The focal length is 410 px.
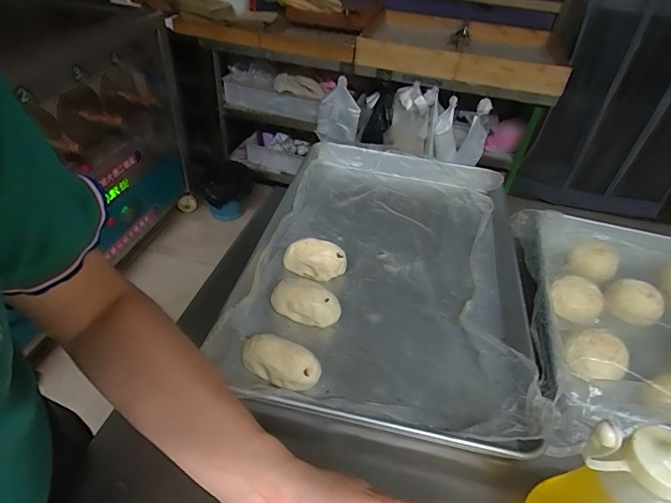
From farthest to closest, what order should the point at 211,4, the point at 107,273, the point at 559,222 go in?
the point at 211,4, the point at 559,222, the point at 107,273

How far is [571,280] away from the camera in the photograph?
2.136 ft

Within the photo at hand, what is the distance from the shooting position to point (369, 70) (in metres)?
1.927

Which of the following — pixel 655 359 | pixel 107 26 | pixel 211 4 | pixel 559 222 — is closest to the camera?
pixel 655 359

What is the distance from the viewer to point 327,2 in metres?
2.226

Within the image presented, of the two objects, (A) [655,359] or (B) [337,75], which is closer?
(A) [655,359]

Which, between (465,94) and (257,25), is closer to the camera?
(465,94)

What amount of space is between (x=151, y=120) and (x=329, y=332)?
1553 mm

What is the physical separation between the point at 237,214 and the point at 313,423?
184.2 cm

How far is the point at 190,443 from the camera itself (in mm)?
307

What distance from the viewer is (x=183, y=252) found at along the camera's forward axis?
2.119 m

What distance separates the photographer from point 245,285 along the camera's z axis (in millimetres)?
581

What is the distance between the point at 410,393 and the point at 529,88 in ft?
5.163

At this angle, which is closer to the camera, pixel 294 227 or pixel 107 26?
pixel 294 227

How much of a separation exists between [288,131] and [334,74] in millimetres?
434

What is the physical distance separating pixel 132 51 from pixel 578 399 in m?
1.913

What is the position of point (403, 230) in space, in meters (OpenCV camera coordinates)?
(0.128, -0.039, 0.775)

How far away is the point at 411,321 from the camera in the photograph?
0.610 m

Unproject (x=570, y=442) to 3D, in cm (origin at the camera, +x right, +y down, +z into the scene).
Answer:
(26.5, 21.6, 46.9)

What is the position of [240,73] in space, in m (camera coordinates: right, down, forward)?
(-0.500, -0.941, 2.191)

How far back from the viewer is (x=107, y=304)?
0.338m

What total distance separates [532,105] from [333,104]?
858 mm

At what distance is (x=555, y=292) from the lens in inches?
25.12
